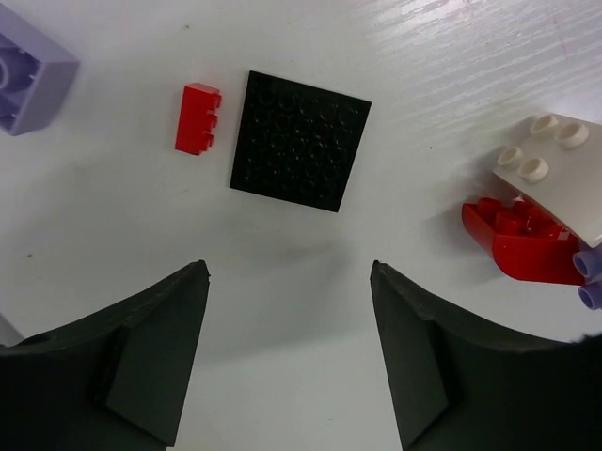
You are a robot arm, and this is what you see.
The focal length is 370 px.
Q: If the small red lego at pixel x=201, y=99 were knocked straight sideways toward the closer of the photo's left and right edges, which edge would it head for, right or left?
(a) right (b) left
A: b
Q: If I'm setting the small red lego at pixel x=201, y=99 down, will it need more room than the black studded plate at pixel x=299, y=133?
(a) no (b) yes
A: a
